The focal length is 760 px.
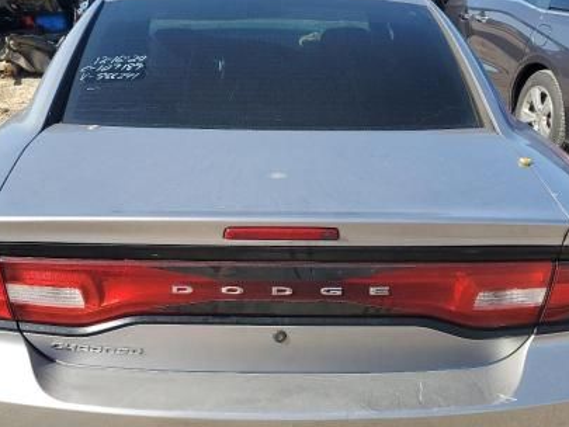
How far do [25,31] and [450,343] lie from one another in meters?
9.44

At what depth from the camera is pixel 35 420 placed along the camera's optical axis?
1687 mm

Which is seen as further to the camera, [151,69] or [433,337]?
[151,69]

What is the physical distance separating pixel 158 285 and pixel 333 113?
947 mm

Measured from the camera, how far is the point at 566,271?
1.81 m

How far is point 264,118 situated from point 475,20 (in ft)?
16.8

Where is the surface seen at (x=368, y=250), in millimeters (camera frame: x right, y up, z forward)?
(189, -84, 1713)

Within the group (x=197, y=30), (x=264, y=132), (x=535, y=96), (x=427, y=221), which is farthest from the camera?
(x=535, y=96)

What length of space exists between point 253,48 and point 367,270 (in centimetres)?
123

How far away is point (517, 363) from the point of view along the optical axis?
178 centimetres

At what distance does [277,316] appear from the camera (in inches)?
68.0

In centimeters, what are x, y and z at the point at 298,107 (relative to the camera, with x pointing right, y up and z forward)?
(4, 34, 241)

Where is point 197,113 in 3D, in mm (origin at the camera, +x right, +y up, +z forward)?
(-272, 313, 2364)

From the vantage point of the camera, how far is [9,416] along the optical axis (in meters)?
1.70

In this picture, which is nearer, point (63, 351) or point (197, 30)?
point (63, 351)

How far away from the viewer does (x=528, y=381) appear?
1.77m

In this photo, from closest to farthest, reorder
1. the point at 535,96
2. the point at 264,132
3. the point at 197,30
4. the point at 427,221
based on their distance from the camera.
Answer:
the point at 427,221 → the point at 264,132 → the point at 197,30 → the point at 535,96

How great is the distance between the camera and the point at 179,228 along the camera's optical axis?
1666 millimetres

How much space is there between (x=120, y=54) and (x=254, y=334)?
1322 mm

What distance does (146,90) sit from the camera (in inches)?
96.5

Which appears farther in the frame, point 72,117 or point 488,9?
point 488,9

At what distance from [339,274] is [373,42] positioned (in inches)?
51.3

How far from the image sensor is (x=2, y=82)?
978 centimetres
